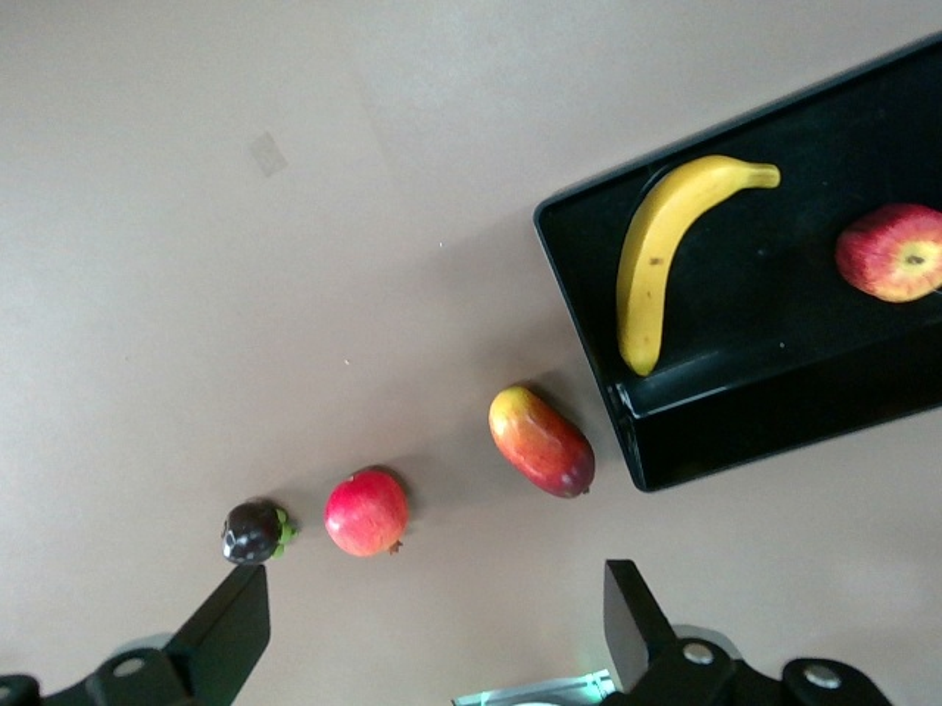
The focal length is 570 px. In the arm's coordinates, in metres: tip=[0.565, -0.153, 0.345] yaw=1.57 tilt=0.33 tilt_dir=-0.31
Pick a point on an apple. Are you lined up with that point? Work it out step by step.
Apple: at (888, 253)
Where the gripper would land: (504, 272)
Gap right in the image ~ 0.282 m
Gap up in the image ~ 0.026 m
Image right, in the arm's axes = (cos(yaw), sin(yaw)) = (cos(1.57), sin(1.57)) = (0.001, 1.000)
Image up, in the arm's axes = (-sin(yaw), cos(yaw)) = (-1.000, 0.001)
Move = gap right * image right + gap up * image up = 0.282 * (0.001, 1.000) + 0.026 * (-1.000, 0.001) = (-0.026, 0.282) m
Goal = tip + move = (0.565, -0.153) + (-0.026, 0.282) = (0.539, 0.129) m
Distance to move = sqrt((-0.026)**2 + 0.282**2) = 0.283 m
Lined up (within 0.02 m)? 0.283 >= 0.02, so no
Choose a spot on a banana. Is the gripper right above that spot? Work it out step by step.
Banana: at (701, 183)
Where the gripper would land: (504, 272)
Gap right in the image ~ 0.147 m
Gap up in the image ~ 0.075 m
Image right, in the arm's axes = (cos(yaw), sin(yaw)) = (cos(1.57), sin(1.57)) = (0.001, 1.000)
Image up, in the arm's axes = (-sin(yaw), cos(yaw)) = (-1.000, 0.001)
Move = gap right * image right + gap up * image up = 0.147 * (0.001, 1.000) + 0.075 * (-1.000, 0.001) = (-0.075, 0.147) m
Goal = tip + move = (0.565, -0.153) + (-0.075, 0.147) = (0.490, -0.006) m
Distance to move = sqrt((-0.075)**2 + 0.147**2) = 0.165 m
Lined up (within 0.02 m)? 0.165 >= 0.02, so no
